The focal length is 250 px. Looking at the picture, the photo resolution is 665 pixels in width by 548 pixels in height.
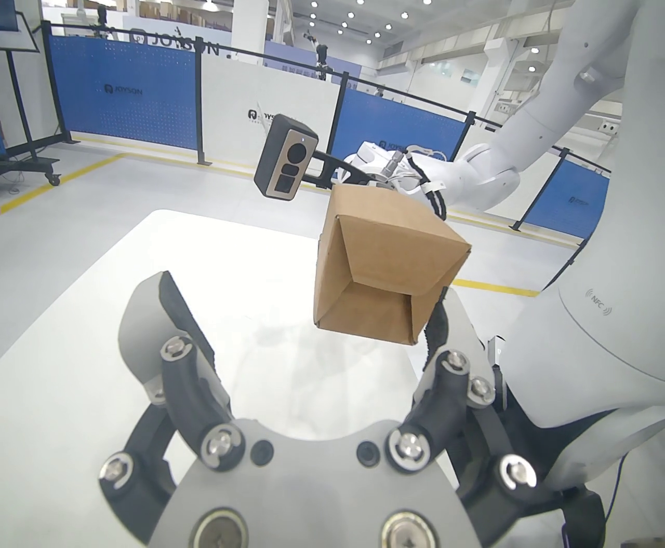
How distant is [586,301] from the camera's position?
0.296 meters

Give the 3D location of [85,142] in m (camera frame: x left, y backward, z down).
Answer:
(2.700, -2.682, -1.588)

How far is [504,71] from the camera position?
158.21 inches

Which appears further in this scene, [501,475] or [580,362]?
[580,362]

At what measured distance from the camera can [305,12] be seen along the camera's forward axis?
4.871 meters

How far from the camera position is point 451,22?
444.6 centimetres

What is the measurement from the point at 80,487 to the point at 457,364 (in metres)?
0.348

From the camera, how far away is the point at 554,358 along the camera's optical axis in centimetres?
34.2

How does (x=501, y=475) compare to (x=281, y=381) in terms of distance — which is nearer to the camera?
(x=501, y=475)

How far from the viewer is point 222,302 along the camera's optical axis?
17.66 inches

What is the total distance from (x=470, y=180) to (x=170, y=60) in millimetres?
3155

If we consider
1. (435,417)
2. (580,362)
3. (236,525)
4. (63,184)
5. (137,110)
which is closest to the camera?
(236,525)

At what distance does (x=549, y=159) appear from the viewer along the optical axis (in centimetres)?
305.2

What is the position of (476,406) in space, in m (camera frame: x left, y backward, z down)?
(-0.050, -0.076, 0.040)

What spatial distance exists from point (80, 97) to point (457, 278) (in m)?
4.163

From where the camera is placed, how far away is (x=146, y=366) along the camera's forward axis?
0.234 ft

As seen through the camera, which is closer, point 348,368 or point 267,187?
point 267,187

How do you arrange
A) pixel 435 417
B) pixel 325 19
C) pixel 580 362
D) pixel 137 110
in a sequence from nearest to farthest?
pixel 435 417 < pixel 580 362 < pixel 137 110 < pixel 325 19

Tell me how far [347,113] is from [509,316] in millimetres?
2435

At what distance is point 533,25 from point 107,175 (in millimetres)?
6515

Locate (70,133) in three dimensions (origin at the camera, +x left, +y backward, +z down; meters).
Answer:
(2.824, -2.589, -1.667)

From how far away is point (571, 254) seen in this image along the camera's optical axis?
10.421 feet

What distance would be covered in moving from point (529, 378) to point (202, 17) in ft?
17.204
